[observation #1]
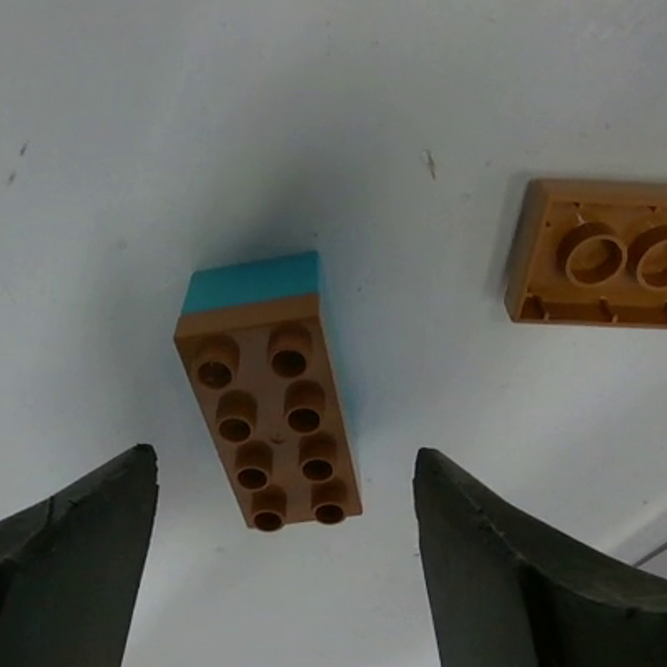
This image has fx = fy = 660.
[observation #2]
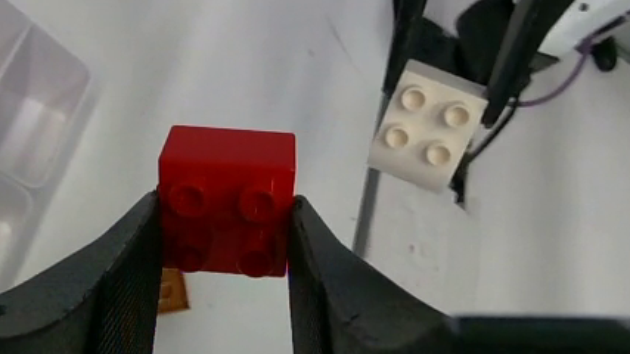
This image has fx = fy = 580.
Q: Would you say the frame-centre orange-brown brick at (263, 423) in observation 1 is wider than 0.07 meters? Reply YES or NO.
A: NO
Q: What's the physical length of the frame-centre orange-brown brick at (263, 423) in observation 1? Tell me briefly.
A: Around 0.066 meters, longest side.
